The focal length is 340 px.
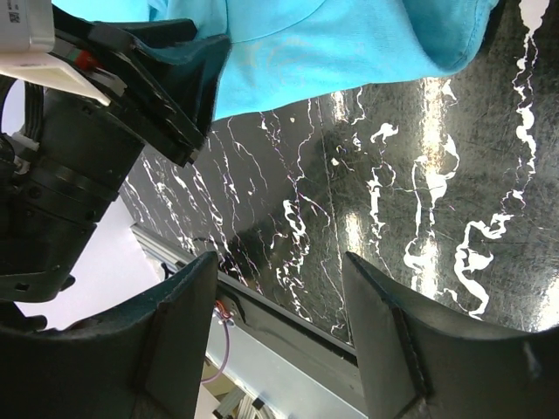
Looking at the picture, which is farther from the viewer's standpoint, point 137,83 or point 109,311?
point 137,83

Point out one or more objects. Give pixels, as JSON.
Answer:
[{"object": "white label", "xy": [22, 22]}]

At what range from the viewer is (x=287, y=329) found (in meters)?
0.528

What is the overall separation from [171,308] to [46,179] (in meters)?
0.135

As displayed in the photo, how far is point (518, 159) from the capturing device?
0.182m

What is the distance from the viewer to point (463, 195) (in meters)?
0.215

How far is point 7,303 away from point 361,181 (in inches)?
9.47

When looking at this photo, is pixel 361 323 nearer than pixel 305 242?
Yes

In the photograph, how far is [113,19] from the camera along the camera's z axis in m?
0.355

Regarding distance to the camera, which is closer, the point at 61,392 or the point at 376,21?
the point at 61,392

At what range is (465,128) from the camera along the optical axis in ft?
0.629

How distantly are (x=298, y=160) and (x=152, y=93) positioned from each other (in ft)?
0.486

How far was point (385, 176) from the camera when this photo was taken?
0.812 feet

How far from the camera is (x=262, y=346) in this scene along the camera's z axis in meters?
0.656

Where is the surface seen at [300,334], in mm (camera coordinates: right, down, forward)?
(25, 181, 507)

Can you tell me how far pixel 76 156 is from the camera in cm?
17.9

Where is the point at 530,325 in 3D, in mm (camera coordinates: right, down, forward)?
(171, 77, 234)

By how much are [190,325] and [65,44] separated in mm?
137
